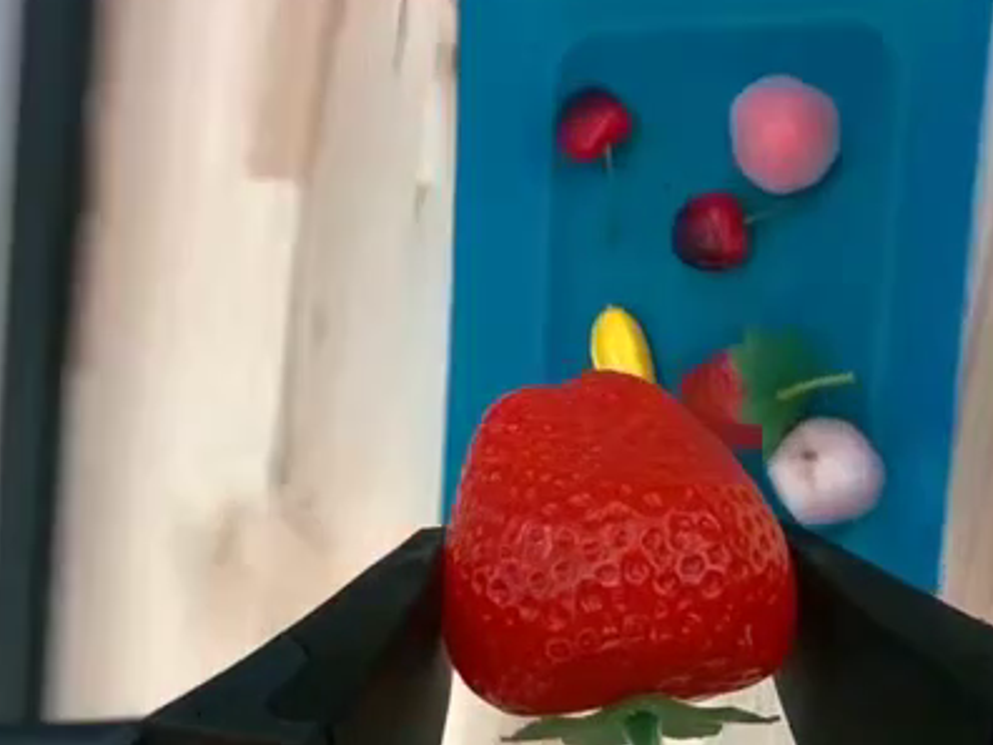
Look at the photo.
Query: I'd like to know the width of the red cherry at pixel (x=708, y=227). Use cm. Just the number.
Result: 2.2
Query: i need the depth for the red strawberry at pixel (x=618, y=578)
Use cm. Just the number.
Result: 8.3
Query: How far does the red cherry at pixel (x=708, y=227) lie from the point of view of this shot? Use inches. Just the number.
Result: 9.6
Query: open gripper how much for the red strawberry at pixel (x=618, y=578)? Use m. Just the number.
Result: 0.037
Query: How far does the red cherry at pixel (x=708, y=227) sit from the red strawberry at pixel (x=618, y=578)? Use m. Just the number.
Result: 0.182
